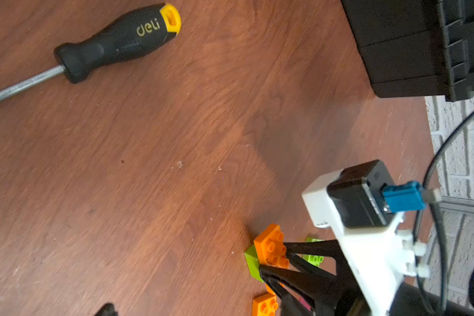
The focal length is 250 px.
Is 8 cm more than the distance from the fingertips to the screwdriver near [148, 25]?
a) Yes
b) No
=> b
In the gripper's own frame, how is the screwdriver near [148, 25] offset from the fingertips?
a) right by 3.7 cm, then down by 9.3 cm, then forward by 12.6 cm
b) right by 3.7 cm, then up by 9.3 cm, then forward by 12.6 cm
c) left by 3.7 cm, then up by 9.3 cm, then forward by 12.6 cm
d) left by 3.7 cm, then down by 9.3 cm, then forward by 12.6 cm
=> c
